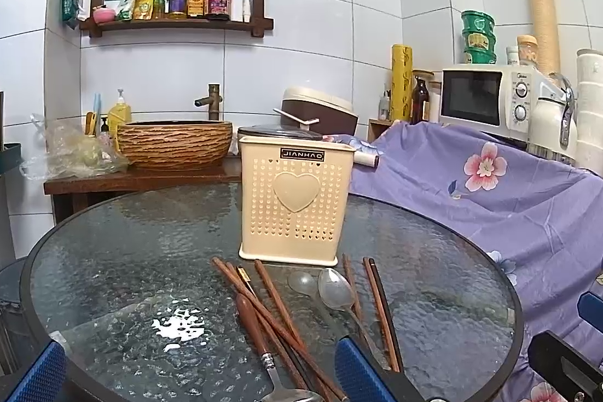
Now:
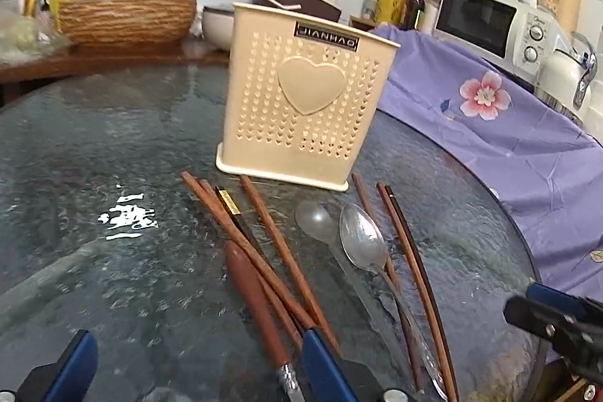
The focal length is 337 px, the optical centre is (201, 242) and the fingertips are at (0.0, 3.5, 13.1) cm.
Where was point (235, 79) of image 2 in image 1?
[245, 193]
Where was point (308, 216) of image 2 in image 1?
[298, 280]
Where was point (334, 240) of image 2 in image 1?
[315, 293]
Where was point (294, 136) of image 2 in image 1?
[290, 228]
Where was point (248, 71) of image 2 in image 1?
[253, 186]
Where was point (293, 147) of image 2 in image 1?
[290, 236]
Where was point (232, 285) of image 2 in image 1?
[240, 322]
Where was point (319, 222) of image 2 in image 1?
[305, 283]
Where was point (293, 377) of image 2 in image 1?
[270, 360]
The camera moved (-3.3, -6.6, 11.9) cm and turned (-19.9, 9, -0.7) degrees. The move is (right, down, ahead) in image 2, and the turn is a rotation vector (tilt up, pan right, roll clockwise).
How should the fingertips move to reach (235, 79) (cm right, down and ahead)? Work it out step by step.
In image 1: (245, 193)
Lens distortion: significant, but it mostly cancels in the depth
With the camera's turn undone = (245, 193) rotated by (19.9, -9, 0.7) degrees = (195, 63)
Disparity in x = 195 - 235 = -40 px
Pixels from centre = 195 - 201 = -6 px
Depth = (focal length · move right - pixels from centre · move ahead) / disparity = (337 · (-3.3) - (-6) · 11.9) / (-40) = (-1112.1 - (-71.4)) / (-40) = -1040.7 / (-40) = 26.0 cm
Right of the camera ≈ 2.9 cm
Down from the camera ≈ -13.8 cm
Offset = (right, down, depth) - fingertips = (2.9, -13.8, 26.0) - (0.0, 3.5, 13.1) = (2.9, -17.3, 12.9) cm
Between the fingers? no
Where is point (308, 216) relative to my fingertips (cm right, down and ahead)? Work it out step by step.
In image 1: (298, 280)
Lens distortion: small
With the camera's turn undone = (298, 280) rotated by (19.9, -9, 0.7) degrees = (244, 163)
Disparity in x = 244 - 308 = -64 px
Pixels from centre = 244 - 201 = 43 px
Depth = (focal length · move right - pixels from centre · move ahead) / disparity = (337 · (-3.3) - 43 · 11.9) / (-64) = (-1112.1 - 511.7) / (-64) = -1623.8 / (-64) = 25.4 cm
Right of the camera ≈ 8.4 cm
Down from the camera ≈ -2.0 cm
Offset = (right, down, depth) - fingertips = (8.4, -2.0, 25.4) - (0.0, 3.5, 13.1) = (8.4, -5.5, 12.3) cm
Between the fingers? no
